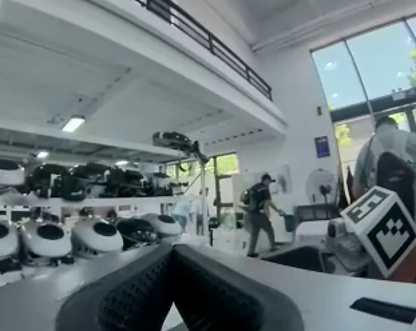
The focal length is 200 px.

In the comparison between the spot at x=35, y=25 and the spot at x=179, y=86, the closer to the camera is the spot at x=35, y=25.
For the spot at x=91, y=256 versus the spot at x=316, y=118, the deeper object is the spot at x=316, y=118.
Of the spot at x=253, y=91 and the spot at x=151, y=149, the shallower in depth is the spot at x=151, y=149.
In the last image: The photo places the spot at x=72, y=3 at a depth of 0.94 meters.
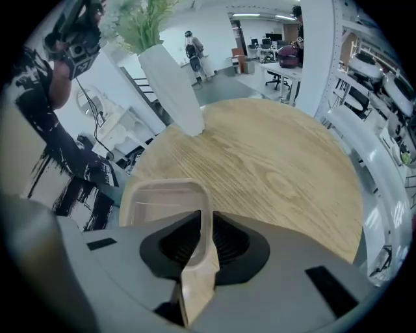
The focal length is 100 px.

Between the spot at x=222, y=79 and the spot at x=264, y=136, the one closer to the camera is the spot at x=264, y=136.
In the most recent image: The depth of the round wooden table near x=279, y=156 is 0.15 meters.
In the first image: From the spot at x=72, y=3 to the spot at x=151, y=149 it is 1.28 meters.
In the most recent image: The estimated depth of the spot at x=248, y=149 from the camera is 0.18 meters.
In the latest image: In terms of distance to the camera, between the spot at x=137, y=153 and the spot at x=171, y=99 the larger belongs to the spot at x=137, y=153.
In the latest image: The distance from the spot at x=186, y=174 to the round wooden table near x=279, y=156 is 0.18 meters.
